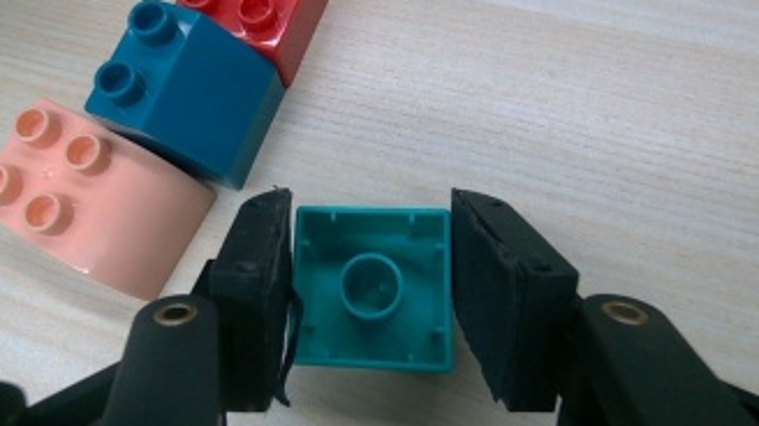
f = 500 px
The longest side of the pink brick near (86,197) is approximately 5.0 centimeters.
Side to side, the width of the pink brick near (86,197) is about 3.1 centimeters.
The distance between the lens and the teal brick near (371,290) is 9.5 centimeters.
